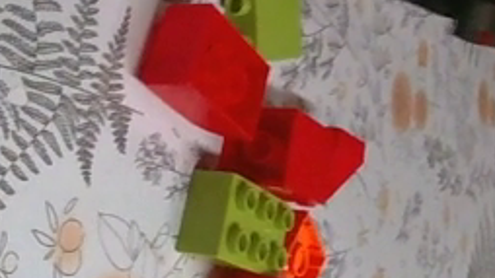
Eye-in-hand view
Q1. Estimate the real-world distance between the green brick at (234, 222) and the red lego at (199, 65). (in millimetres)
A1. 65 millimetres

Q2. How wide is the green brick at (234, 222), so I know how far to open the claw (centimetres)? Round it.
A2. 3 centimetres

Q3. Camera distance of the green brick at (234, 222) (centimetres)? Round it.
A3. 28 centimetres

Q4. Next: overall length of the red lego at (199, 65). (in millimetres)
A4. 52 millimetres

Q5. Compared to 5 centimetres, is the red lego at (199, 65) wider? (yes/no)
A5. No

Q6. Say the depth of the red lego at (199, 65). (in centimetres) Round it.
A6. 25 centimetres

